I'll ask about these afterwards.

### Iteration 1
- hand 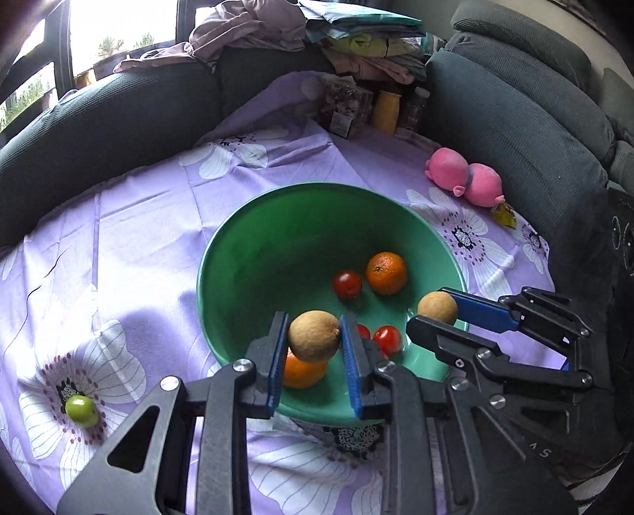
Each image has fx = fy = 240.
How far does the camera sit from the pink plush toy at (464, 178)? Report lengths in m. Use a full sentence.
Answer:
The depth of the pink plush toy at (464, 178) is 0.394 m.
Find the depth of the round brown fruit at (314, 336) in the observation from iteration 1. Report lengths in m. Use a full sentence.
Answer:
Looking through the camera, the round brown fruit at (314, 336) in the observation from iteration 1 is about 0.102 m away.

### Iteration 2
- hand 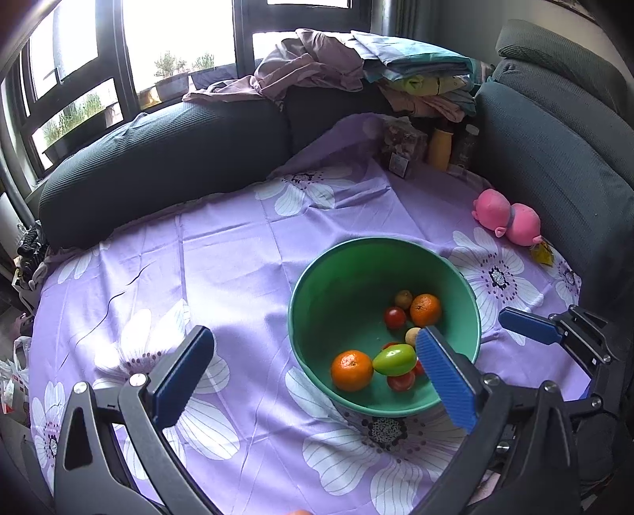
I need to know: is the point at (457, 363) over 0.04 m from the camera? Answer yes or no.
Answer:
yes
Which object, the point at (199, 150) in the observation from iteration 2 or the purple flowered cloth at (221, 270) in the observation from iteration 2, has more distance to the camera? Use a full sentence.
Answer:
Between the point at (199, 150) in the observation from iteration 2 and the purple flowered cloth at (221, 270) in the observation from iteration 2, the one lying at greater depth is the point at (199, 150) in the observation from iteration 2.
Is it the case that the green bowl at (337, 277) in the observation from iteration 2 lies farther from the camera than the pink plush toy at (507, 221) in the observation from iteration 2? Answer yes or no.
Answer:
no
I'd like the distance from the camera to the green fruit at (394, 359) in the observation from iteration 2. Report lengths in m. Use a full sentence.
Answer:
The range from the camera to the green fruit at (394, 359) in the observation from iteration 2 is 0.219 m.
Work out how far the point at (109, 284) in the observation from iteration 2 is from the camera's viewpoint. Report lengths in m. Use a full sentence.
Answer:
The point at (109, 284) in the observation from iteration 2 has a depth from the camera of 0.316 m.
